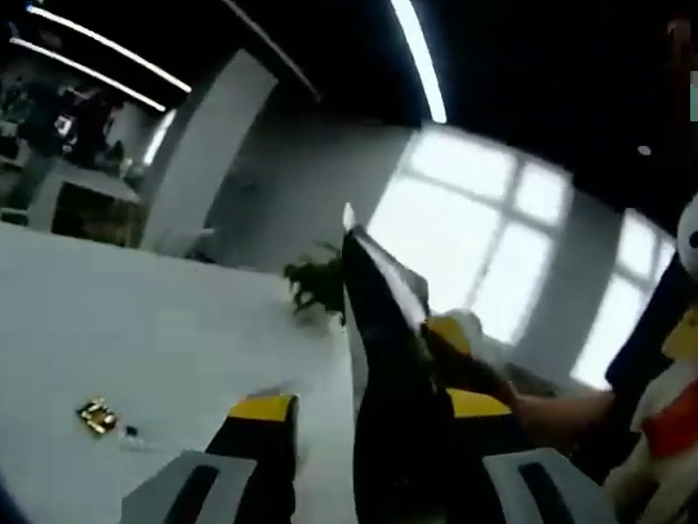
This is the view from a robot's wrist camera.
Find which of the point at column 217, row 409 and the point at column 436, row 262 lies farther from the camera. The point at column 436, row 262.
Camera distance of the point at column 515, row 209? 2.24m.
camera to the point at column 594, row 212 distance pls 1.88m.
Which is closer to where the photo was taken from, the point at column 498, row 200 or the point at column 164, row 112? The point at column 498, row 200.
For this image, determine the depth of the point at column 214, row 164. 2.70m.
